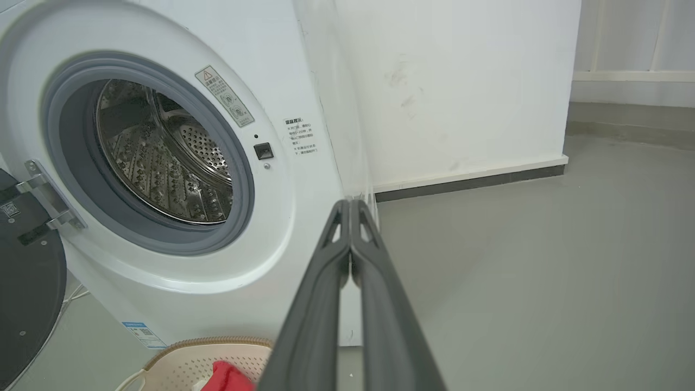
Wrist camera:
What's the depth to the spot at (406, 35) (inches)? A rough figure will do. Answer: Roughly 32 inches.
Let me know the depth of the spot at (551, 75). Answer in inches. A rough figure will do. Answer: Roughly 32 inches.
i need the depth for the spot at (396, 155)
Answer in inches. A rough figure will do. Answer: Roughly 39 inches.
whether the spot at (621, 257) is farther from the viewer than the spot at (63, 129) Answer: Yep.
